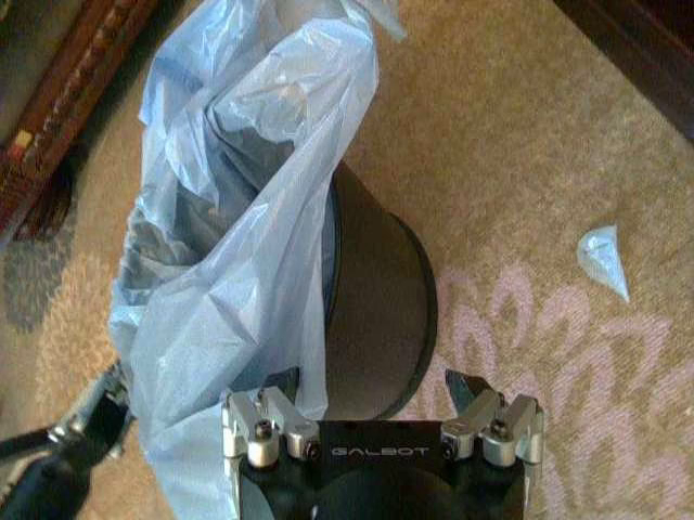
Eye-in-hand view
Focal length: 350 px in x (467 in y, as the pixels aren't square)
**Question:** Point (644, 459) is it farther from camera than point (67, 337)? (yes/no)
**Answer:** no

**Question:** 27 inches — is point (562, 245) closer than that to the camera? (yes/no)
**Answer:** yes

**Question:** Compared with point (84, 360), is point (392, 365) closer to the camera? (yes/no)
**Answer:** yes

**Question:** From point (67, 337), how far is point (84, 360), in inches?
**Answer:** 3.5 inches

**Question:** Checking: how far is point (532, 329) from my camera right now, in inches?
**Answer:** 14.9 inches or so.

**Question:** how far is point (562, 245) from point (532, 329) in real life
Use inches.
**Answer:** About 3.0 inches.

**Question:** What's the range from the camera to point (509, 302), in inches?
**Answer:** Its depth is about 15.5 inches.

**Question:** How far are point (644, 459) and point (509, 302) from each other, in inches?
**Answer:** 6.1 inches

